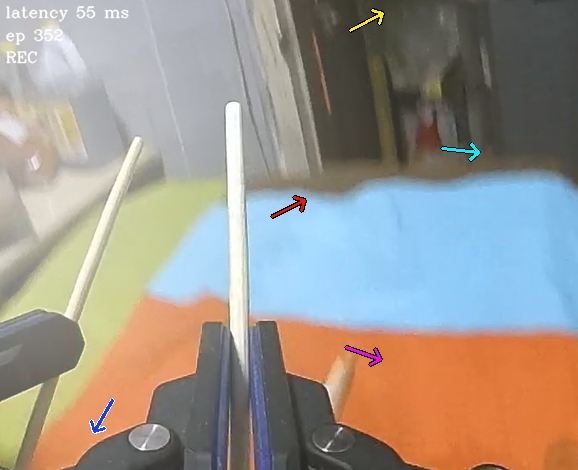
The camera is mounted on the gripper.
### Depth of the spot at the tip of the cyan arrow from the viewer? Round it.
About 144 cm

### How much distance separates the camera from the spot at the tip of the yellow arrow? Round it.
About 178 cm

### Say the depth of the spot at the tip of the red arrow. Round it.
About 48 cm

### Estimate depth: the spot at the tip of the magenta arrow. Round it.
About 30 cm

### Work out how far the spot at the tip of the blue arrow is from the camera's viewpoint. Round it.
About 28 cm

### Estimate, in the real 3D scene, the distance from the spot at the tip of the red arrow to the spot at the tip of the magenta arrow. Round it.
About 21 cm

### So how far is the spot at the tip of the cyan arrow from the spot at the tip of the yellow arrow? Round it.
About 70 cm

